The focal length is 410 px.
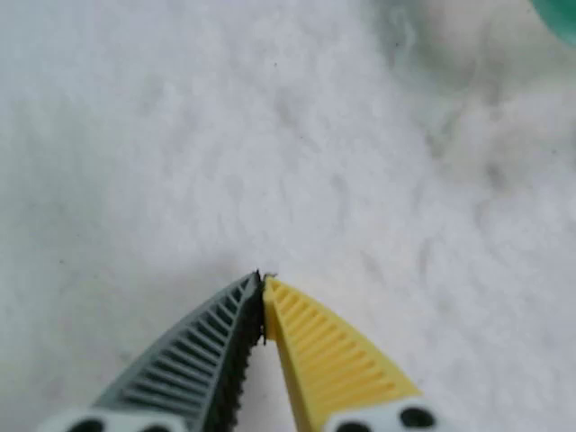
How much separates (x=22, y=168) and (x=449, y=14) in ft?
0.578

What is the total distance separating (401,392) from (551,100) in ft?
0.371

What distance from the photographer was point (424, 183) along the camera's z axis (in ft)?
0.459

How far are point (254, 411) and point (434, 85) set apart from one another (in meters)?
0.129

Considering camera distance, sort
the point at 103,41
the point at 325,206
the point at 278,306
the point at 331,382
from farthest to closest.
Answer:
the point at 103,41 → the point at 325,206 → the point at 278,306 → the point at 331,382

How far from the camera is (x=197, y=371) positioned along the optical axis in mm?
91

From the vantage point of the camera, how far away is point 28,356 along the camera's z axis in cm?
15.2

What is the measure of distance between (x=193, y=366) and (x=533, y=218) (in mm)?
114

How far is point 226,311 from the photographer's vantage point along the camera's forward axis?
109 millimetres

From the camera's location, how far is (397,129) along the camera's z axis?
0.145m

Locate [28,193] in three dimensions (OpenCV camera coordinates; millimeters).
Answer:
(-104, -9, 164)

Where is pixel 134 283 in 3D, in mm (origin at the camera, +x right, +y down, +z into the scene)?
(-57, 25, 151)

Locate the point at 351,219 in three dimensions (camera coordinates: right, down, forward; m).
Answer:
(0.022, 0.001, 0.142)

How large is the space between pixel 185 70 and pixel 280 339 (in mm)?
112

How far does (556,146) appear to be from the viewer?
13.5 centimetres

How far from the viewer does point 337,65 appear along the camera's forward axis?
0.499 ft

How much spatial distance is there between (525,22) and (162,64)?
0.136m

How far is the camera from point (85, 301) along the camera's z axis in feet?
0.499

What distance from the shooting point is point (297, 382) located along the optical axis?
0.091 metres

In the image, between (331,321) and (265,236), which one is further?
(265,236)

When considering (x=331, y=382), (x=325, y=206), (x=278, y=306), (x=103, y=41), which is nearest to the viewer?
(x=331, y=382)

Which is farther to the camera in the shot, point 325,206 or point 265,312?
point 325,206

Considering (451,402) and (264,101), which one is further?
(264,101)
